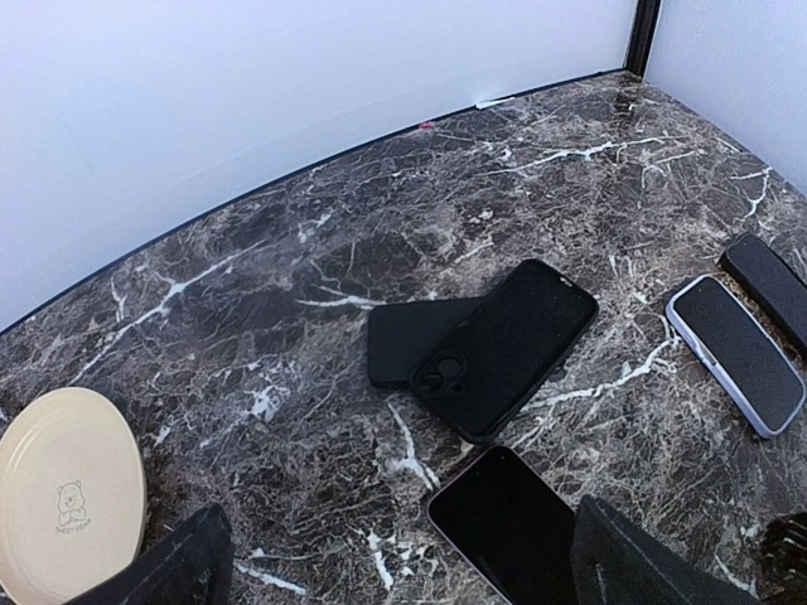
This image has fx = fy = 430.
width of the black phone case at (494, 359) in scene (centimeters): 7.3
